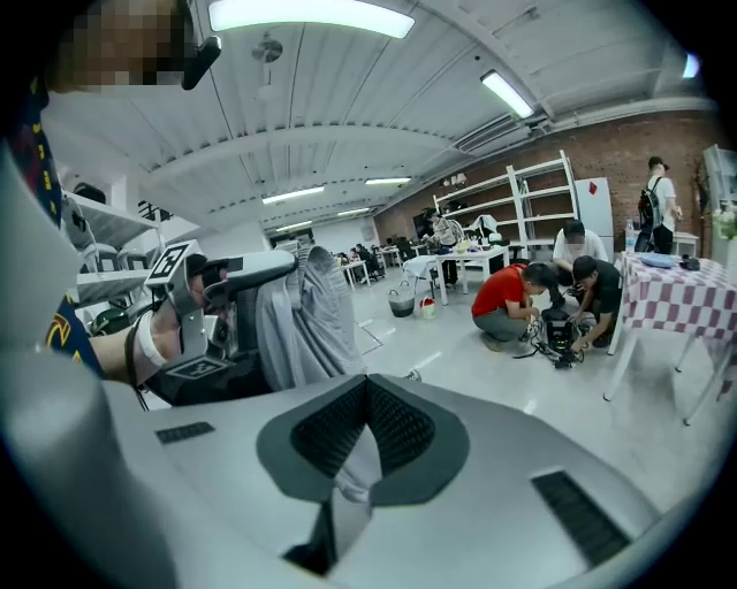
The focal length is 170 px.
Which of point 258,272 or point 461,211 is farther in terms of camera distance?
point 461,211

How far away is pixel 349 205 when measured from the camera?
5.429m

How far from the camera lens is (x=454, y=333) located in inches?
73.11

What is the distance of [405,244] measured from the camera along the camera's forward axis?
5.720 meters

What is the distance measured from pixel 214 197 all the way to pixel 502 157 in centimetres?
612.2

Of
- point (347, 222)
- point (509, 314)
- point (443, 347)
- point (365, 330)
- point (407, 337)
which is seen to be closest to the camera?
point (509, 314)

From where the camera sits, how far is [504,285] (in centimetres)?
116.6

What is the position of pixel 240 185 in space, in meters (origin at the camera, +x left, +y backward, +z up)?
(2.499, -2.670, 2.051)

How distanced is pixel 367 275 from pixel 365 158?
10.056 feet

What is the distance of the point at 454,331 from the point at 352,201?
16.626 feet

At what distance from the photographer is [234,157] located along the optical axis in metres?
1.825

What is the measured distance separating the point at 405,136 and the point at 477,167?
215.5 cm

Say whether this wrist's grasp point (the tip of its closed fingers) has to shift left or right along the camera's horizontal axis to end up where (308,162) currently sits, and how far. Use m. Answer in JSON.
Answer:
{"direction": "left", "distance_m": 1.138}

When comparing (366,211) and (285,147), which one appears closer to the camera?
(285,147)

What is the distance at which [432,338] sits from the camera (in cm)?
188.6

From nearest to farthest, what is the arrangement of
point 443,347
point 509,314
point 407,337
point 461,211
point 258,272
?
point 258,272 < point 509,314 < point 443,347 < point 407,337 < point 461,211

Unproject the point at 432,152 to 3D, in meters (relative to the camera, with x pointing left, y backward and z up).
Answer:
(-1.536, -3.335, 3.245)

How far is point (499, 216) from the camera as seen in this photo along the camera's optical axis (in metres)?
3.226

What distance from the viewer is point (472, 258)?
72.97 inches

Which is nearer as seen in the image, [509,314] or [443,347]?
[509,314]

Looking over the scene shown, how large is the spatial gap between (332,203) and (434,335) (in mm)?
5024

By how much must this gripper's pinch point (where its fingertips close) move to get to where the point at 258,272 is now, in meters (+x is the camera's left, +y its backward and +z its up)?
(0.109, -0.062, 0.072)

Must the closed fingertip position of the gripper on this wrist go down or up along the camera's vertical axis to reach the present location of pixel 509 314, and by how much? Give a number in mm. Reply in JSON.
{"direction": "down", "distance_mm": 146}

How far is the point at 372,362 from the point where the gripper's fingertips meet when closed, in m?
1.815

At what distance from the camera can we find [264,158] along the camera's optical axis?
2.196m

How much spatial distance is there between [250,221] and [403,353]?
5.190 meters

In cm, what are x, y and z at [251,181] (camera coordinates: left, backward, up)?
(225.7, -270.6, 212.7)
